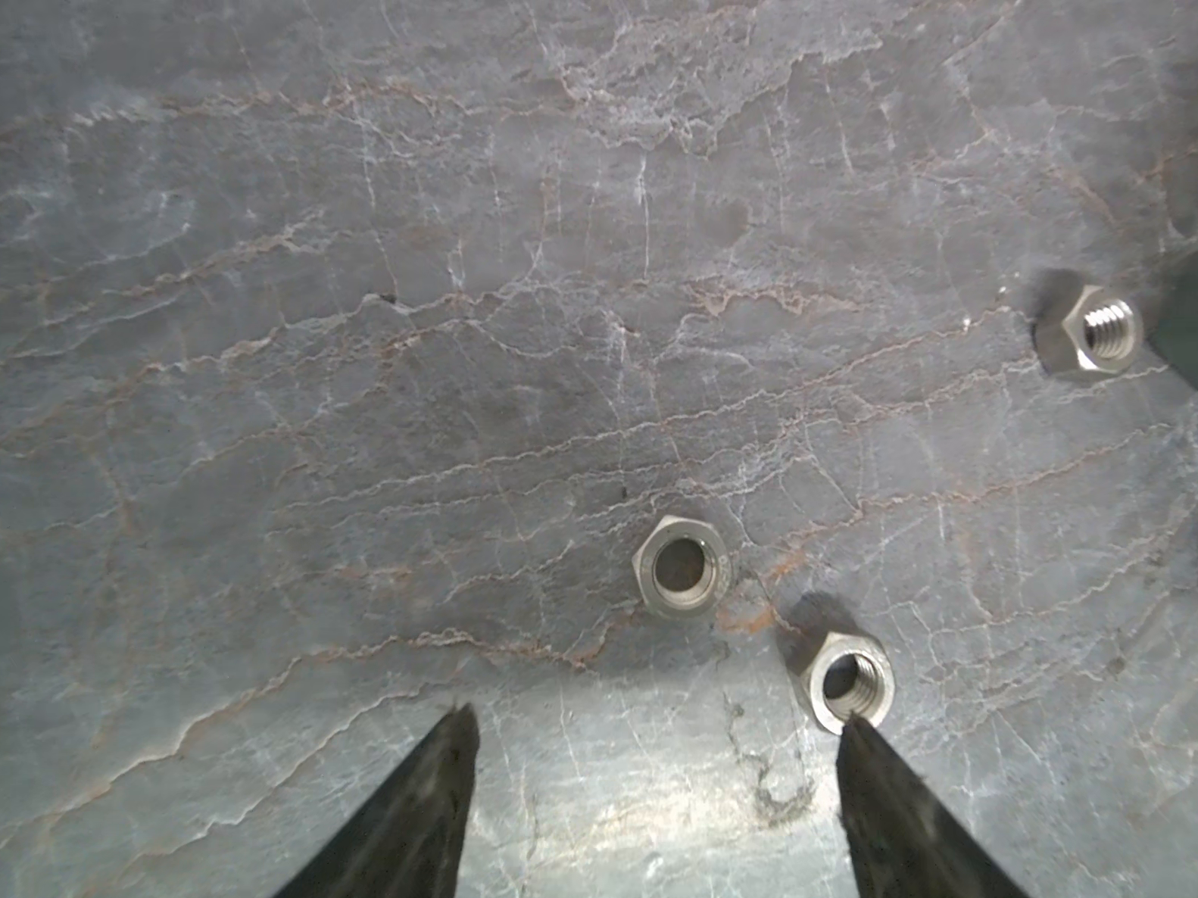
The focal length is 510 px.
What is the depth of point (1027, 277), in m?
0.16
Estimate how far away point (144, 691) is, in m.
0.12
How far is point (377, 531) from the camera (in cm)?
13.0
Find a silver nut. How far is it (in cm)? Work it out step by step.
Pixel: (682, 562)
Opposite edges: (669, 515), (695, 615)
Size in the image = √((695 − 669)² + (615 − 515)²) = 103 px
Real size ≈ 2.6 cm
Depth = focal length × real size / size in the image = 510 × 2.6 / 103 = 12.9 cm
